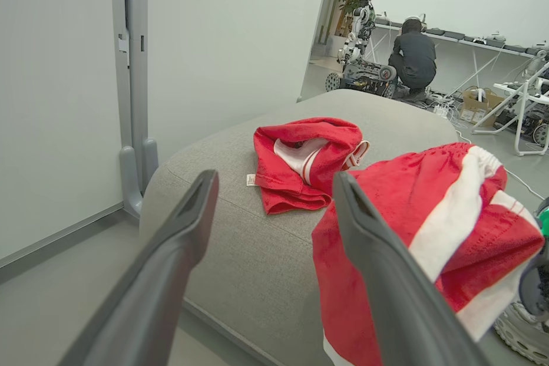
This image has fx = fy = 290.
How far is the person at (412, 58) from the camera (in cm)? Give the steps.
True size ≈ 41.4 cm
Opposite edges: (395, 68), (435, 45)
Size in the image = √((435 − 395)² + (68 − 45)²) = 46 px
Distance = focal length × true size ÷ size in the image = 290 × 41.4 ÷ 46 = 261.0 cm
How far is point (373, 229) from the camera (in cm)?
8.0
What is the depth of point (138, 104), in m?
0.71
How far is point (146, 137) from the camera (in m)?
0.76
